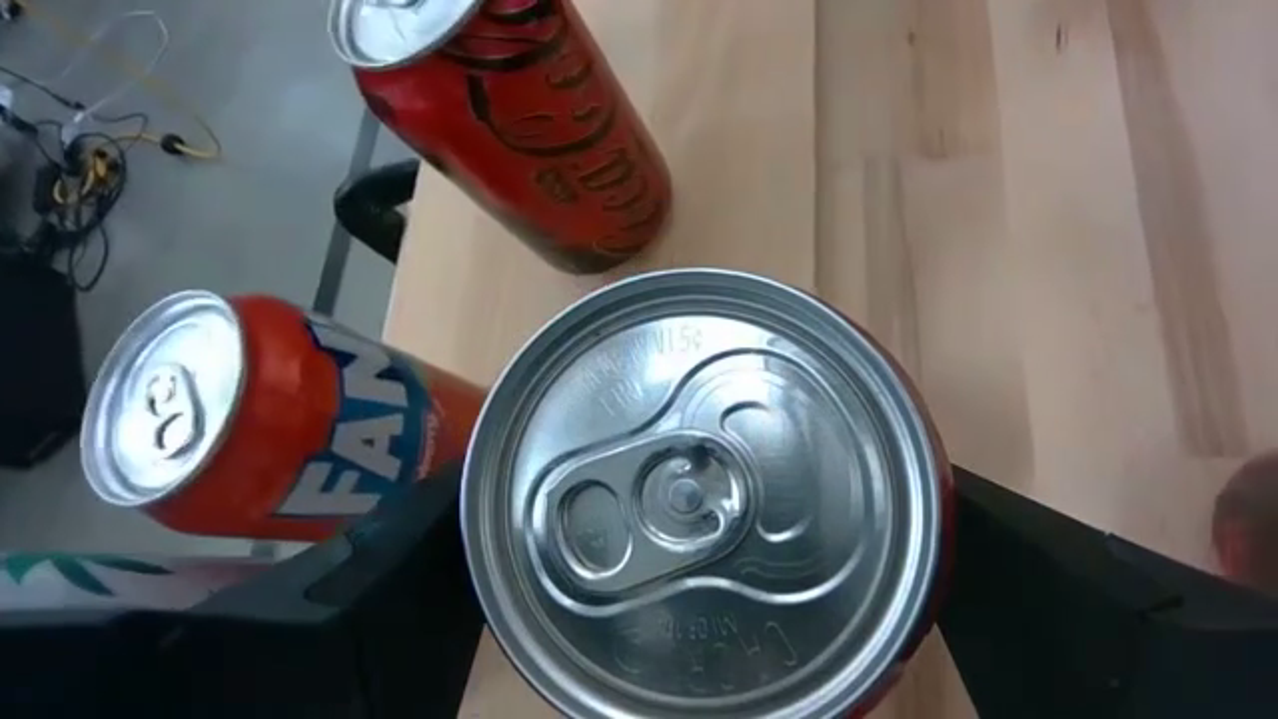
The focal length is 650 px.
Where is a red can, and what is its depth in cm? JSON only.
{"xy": [486, 78], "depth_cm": 16.7}
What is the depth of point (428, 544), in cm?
7.4
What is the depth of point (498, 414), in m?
0.085
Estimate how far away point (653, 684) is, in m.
0.074
